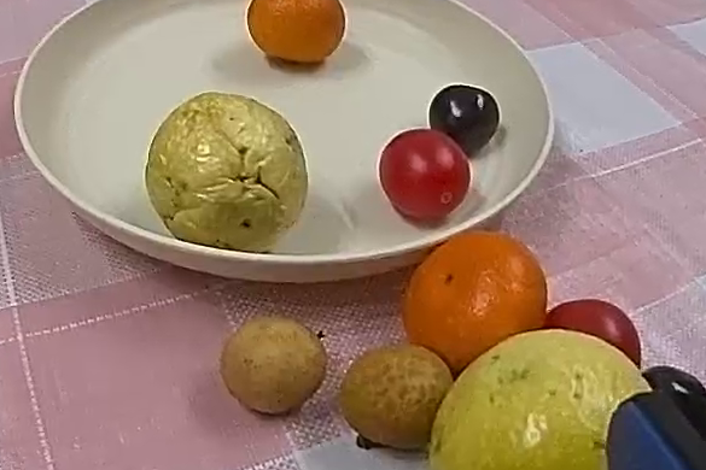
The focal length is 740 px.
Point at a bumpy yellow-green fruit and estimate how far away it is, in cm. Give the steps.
Position in the image: (226, 171)
Edges: (146, 158), (308, 185)
Apparent span = sqrt((308 - 146)^2 + (185 - 158)^2) = 164 px
Real span: about 4.6 cm
Distance = focal length * real span / apparent span = 740 * 4.6 / 164 = 20.8 cm
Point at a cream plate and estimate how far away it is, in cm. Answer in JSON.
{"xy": [99, 72], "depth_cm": 29.5}
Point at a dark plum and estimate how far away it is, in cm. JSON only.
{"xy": [464, 117], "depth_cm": 26.0}
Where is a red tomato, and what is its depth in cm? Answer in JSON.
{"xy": [425, 175], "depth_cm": 22.7}
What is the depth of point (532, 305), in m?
0.18
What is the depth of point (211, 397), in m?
0.19
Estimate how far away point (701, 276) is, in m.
0.23
